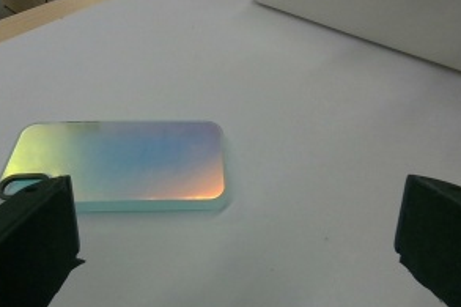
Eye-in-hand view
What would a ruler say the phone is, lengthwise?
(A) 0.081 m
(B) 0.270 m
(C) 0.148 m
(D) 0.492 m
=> (C) 0.148 m
